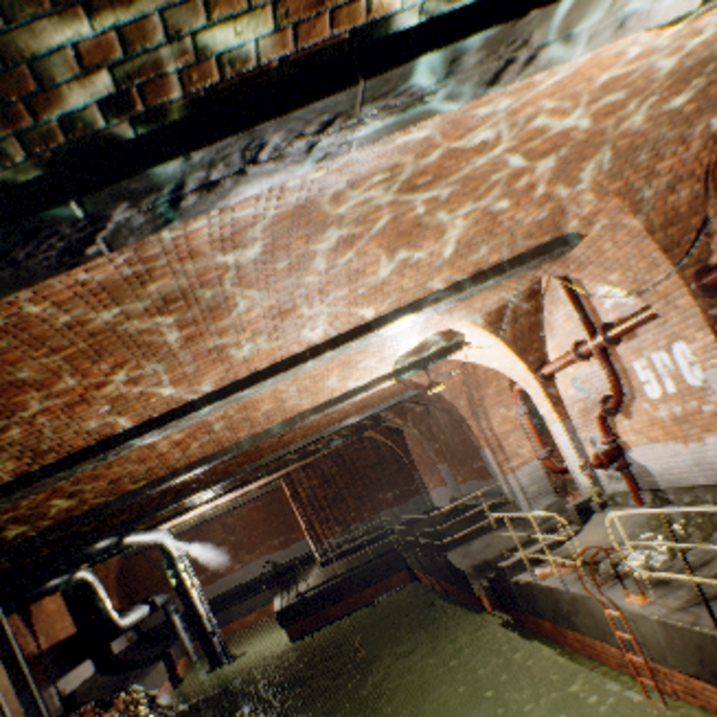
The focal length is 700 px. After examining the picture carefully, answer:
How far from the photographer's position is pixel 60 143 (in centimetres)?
274

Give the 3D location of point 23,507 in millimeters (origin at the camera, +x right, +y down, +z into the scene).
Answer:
(-5252, 2369, 10535)

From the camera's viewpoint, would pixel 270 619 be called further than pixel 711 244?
Yes

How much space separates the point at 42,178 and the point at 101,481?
9272mm

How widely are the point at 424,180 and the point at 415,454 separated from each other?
21708 mm

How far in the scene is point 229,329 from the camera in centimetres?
675

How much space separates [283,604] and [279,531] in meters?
11.7

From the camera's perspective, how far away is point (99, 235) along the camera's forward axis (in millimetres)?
3141

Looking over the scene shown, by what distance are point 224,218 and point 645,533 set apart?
878cm

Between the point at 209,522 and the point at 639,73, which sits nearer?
the point at 639,73

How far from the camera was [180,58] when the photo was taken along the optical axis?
2.71m

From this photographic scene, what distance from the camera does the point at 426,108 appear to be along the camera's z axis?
11.6 feet

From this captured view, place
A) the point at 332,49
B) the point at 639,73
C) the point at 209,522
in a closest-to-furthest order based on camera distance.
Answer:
the point at 332,49
the point at 639,73
the point at 209,522

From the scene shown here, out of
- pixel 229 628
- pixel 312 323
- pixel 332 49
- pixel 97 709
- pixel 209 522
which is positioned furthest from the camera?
pixel 209 522

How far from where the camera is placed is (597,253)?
890 cm

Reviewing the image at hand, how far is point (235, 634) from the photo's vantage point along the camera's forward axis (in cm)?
3261

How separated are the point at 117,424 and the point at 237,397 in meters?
1.36

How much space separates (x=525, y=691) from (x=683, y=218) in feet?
38.9

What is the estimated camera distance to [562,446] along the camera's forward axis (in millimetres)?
13605

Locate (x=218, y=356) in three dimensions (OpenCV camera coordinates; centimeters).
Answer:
(-143, 3, 710)

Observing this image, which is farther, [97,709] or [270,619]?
[270,619]

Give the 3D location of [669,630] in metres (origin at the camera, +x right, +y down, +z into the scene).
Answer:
(3.45, 3.05, 7.55)

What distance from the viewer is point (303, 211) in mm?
5211
